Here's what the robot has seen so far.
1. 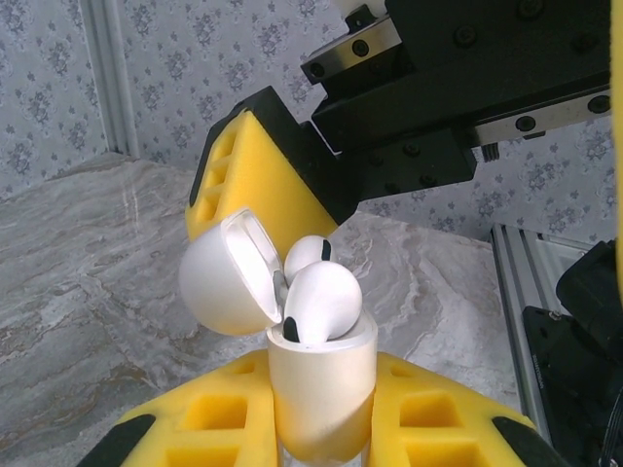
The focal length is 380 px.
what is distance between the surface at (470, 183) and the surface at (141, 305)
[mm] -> 532 mm
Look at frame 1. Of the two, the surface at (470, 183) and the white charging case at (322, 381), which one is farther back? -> the surface at (470, 183)
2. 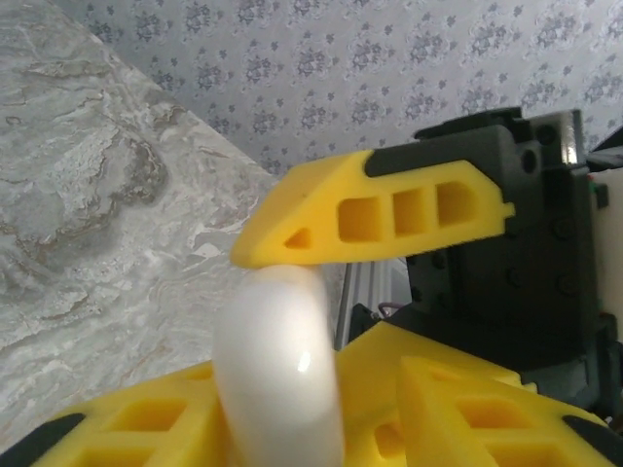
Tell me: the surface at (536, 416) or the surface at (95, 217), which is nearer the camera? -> the surface at (536, 416)
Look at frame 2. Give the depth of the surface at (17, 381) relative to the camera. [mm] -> 270 mm
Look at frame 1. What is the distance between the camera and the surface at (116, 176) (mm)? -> 648 mm
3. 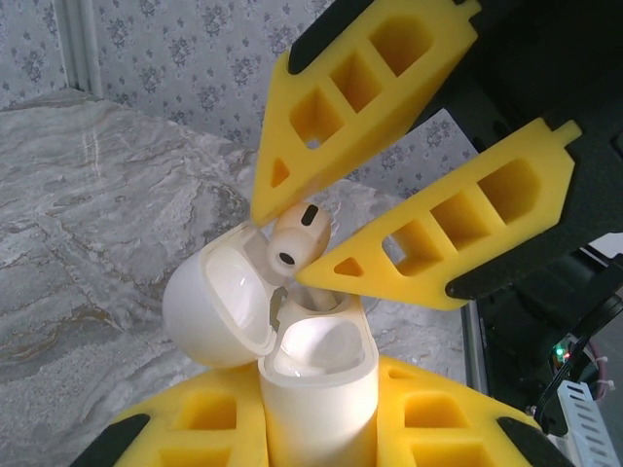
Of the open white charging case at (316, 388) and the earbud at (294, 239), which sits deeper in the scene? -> the earbud
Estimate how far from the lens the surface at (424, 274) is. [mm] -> 75 mm
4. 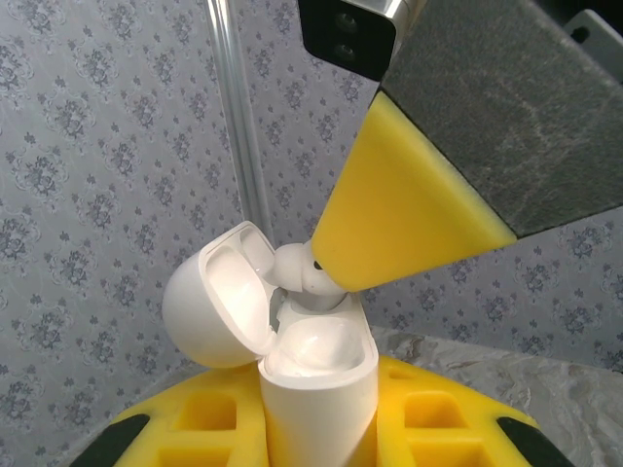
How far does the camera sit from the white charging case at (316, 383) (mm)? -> 58 mm
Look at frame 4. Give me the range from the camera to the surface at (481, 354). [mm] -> 597 mm
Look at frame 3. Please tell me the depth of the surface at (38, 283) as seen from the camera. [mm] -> 352 mm
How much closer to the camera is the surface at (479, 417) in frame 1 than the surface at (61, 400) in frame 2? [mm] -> 213 mm
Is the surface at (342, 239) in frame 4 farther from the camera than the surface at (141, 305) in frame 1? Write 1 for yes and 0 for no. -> 0
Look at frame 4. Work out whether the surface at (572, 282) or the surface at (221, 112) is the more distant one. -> the surface at (221, 112)
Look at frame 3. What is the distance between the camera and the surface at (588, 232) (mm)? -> 68 mm
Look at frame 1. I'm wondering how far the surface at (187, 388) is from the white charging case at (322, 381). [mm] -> 27 mm
